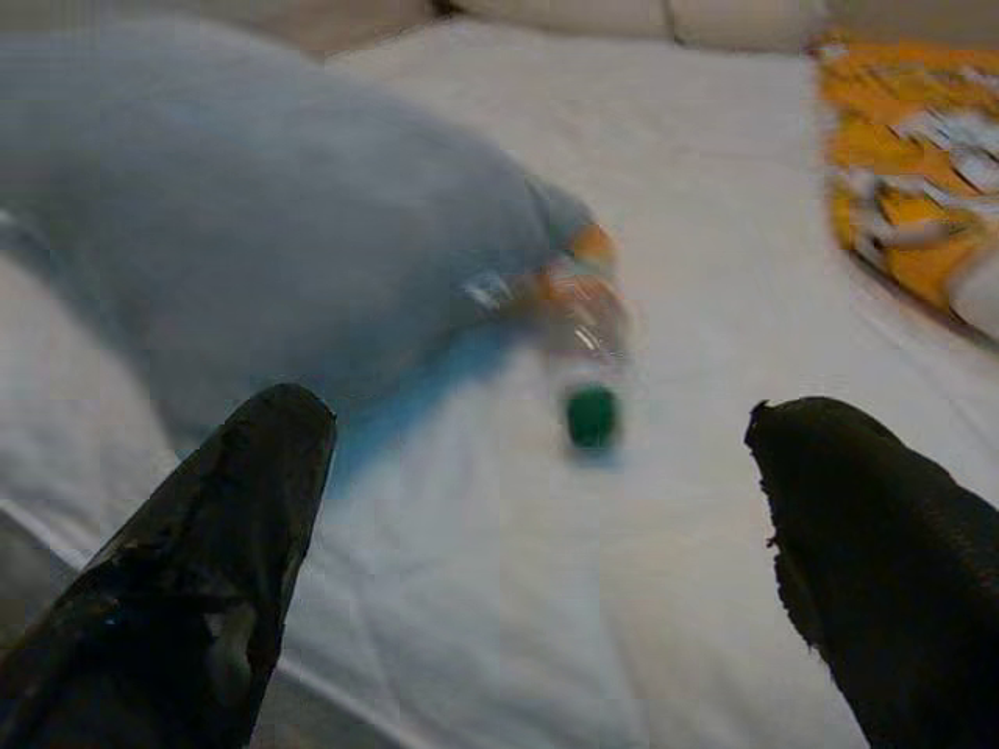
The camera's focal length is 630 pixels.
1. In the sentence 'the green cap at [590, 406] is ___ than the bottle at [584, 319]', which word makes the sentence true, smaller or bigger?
smaller
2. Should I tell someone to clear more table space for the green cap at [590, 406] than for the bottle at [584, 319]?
no
